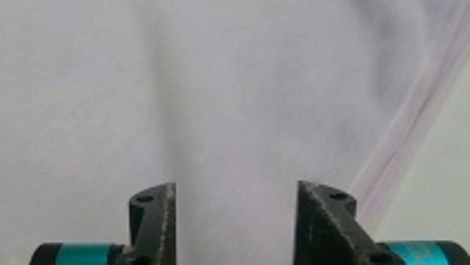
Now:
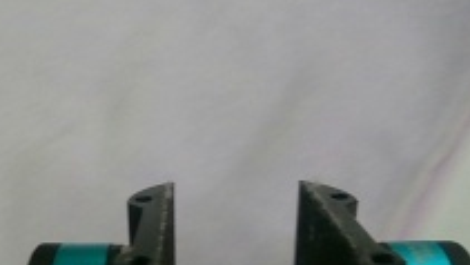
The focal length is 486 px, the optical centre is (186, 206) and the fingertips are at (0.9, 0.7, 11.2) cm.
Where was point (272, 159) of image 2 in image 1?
[260, 155]
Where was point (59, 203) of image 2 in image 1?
[58, 195]
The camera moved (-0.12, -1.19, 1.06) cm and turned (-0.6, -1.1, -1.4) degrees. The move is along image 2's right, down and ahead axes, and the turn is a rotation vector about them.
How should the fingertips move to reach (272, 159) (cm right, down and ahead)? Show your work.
In image 1: (260, 155)
Lens distortion: small
Without the rotation = (260, 155) rotated by (0.6, 1.1, 1.4) degrees = (271, 152)
Disparity in y = 152 - 159 = -7 px, too small to triangulate
Depth ~ 17.8 cm
Right of the camera = (x - centre x) * depth / focal length = (272 - 186) * 17.8 / 486 = 3.1 cm
Down from the camera = (y - centre y) * depth / focal length = (159 - 206) * 17.8 / 486 = -1.7 cm
From the fingertips = (right, down, depth) - fingertips = (3.1, -1.7, 17.8) - (0.9, 0.7, 11.2) = (2.2, -2.4, 6.6) cm
Is that point where the fingertips would close? no
